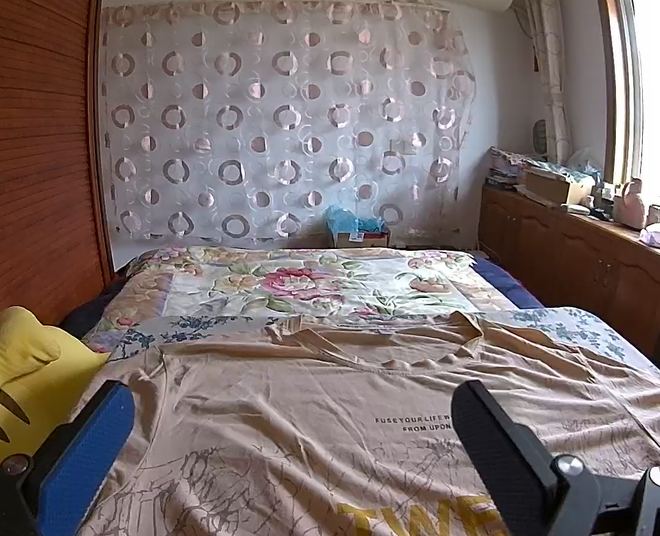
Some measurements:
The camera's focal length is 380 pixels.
> How far is point (110, 218) located from the floral quilt at (300, 286), in centimeters?
145.2 cm
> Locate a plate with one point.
not in view
> At which pixel can you see a beige T-shirt, and how far away, in centimeters?
(288, 445), 26.1 cm
> Where along the depth axis is the yellow plush toy, counting from the camera, in centimeters?
36.1 cm
